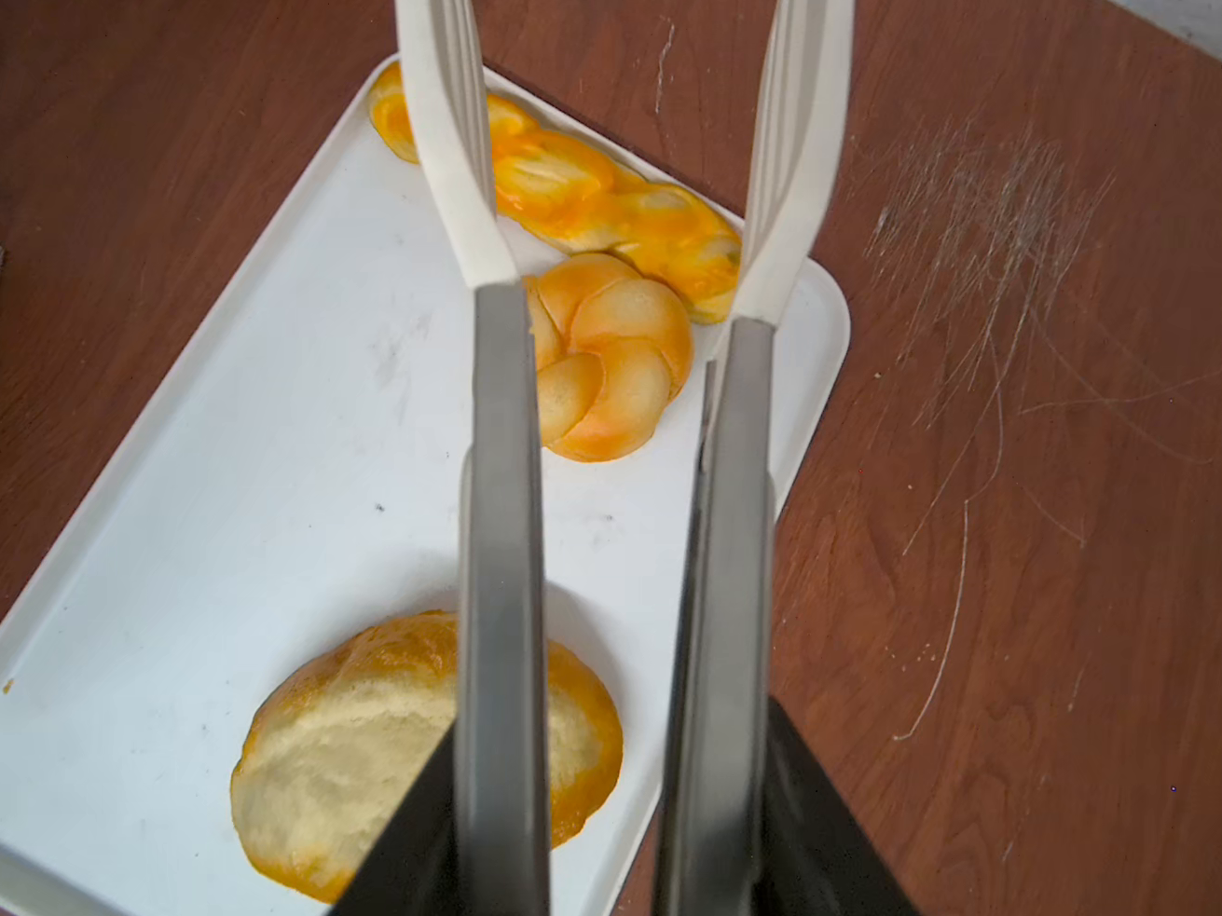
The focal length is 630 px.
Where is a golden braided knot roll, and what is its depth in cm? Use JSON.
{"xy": [608, 321], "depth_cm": 27.1}
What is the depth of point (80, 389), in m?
0.28
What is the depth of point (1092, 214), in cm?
35.8
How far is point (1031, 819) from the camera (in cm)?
29.9
